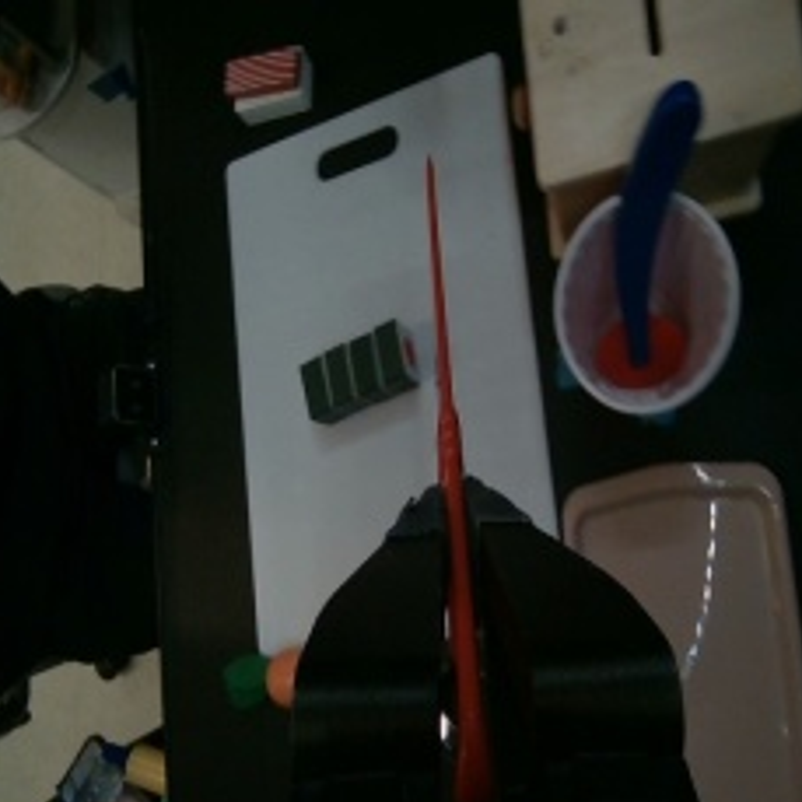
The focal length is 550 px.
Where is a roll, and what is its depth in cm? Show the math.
Position in the image: (358, 372)
Edge pixels: (307, 395), (410, 351)
Apparent size = √((410 - 307)² + (395 - 351)²) = 112 px
Real size ≈ 9.1 cm
Distance = focal length · real size / apparent size = 550 · 9.1 / 112 = 44.7 cm
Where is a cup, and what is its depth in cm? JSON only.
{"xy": [688, 288], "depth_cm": 35.4}
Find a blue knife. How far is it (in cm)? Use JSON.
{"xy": [663, 169], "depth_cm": 29.6}
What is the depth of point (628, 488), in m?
0.408
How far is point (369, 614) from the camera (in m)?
0.084
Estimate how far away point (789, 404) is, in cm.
39.0
